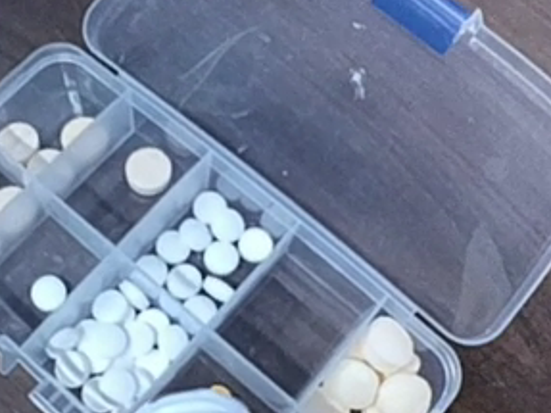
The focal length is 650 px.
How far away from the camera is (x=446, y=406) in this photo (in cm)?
15.1

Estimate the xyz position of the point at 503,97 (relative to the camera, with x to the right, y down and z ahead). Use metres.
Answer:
(0.070, -0.034, 0.190)

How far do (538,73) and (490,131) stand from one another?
33 mm

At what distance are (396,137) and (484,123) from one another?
3.0 centimetres

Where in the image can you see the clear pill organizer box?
(75, 219)

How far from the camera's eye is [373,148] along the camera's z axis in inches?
6.89

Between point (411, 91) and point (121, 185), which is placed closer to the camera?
point (121, 185)

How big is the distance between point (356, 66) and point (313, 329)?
0.078 metres

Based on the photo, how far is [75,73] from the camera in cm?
16.1

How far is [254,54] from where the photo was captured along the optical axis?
181 millimetres

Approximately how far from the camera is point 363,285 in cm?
14.5

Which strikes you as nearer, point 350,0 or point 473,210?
point 473,210

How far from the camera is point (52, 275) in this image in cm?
14.6

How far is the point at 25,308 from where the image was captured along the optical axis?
0.143 m

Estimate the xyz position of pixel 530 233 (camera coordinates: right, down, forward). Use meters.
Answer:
(0.072, 0.006, 0.174)

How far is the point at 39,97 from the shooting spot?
160 mm

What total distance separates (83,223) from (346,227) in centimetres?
6.5
